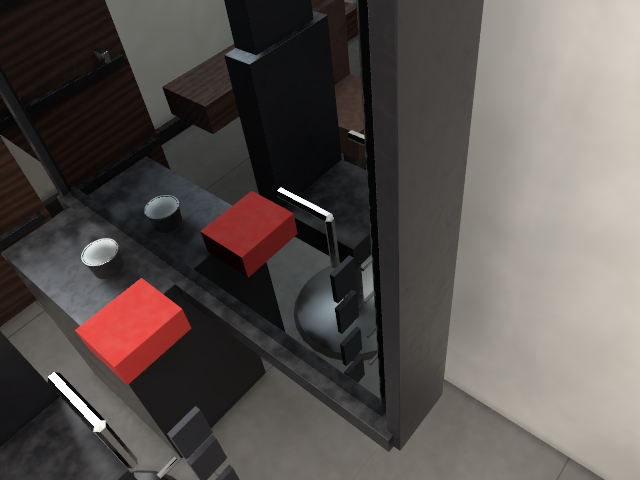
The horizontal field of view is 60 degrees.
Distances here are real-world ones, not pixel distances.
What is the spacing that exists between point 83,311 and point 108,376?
1.709ft

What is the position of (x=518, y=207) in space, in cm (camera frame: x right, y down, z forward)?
(54.3, -8.9, 152.6)

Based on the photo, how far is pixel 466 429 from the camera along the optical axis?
2.248m

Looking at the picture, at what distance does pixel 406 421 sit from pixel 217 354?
1.017m

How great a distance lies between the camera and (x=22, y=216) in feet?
8.906

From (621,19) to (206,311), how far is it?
1.334 meters

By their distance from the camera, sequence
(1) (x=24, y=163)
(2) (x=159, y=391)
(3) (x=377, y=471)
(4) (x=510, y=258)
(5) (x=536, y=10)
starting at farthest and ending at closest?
(1) (x=24, y=163), (3) (x=377, y=471), (2) (x=159, y=391), (4) (x=510, y=258), (5) (x=536, y=10)

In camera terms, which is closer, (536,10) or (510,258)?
(536,10)

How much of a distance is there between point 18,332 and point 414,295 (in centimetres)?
252.1

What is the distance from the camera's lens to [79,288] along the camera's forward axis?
184.7cm

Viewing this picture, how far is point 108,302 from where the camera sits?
179.1 cm

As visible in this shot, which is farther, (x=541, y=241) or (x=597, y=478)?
(x=597, y=478)

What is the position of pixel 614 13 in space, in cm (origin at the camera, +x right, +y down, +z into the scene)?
(56.1, -43.2, 106.4)

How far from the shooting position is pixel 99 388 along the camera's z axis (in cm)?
256.3

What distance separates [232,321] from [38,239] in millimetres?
873

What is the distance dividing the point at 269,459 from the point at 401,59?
1963 mm

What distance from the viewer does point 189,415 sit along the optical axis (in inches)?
58.19

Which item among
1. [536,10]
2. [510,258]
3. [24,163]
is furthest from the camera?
[24,163]

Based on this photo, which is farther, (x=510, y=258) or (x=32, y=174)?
(x=32, y=174)

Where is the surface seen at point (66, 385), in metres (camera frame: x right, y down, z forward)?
(-0.715, 0.410, 1.574)

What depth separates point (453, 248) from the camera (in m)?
1.077

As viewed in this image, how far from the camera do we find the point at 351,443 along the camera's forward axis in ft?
7.413

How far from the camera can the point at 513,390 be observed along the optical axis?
2.103 m
